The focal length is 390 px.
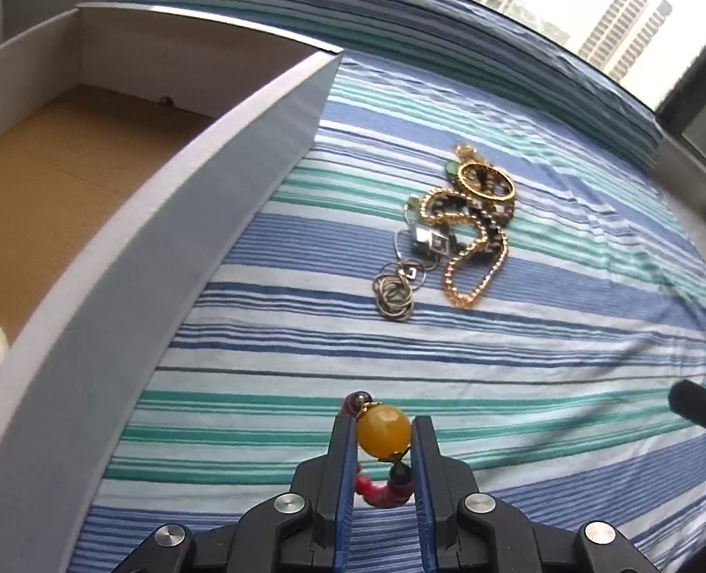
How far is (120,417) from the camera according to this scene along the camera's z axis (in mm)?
145

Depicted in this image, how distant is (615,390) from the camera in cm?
25.2

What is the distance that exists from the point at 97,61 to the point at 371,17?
36.6 cm

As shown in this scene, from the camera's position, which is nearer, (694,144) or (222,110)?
(222,110)

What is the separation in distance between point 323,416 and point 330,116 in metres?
0.278

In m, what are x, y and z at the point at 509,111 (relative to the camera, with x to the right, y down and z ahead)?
(0.228, -0.271, 0.522)

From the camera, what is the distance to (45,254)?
18.3 cm

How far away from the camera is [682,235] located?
547mm

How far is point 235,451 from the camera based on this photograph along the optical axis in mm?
161

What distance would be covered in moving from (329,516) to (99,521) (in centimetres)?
13.0

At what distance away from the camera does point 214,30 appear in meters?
0.238

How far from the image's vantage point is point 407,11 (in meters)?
0.464

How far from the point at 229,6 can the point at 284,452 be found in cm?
54.9

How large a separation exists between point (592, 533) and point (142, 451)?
0.170 m

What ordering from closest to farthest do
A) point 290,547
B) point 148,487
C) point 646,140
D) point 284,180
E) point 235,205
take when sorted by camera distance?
point 290,547 < point 148,487 < point 235,205 < point 284,180 < point 646,140

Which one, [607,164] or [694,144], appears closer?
[607,164]

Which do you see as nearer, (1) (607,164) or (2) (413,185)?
(2) (413,185)

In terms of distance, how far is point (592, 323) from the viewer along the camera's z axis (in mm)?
290

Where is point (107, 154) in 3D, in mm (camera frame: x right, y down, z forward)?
(-184, -103, 243)

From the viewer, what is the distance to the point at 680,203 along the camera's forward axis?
693 millimetres

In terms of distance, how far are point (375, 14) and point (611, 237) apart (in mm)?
434

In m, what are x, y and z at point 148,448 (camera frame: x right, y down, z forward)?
(-0.093, 0.069, 0.148)

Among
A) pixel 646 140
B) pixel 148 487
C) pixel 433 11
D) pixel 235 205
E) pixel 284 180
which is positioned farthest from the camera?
pixel 646 140
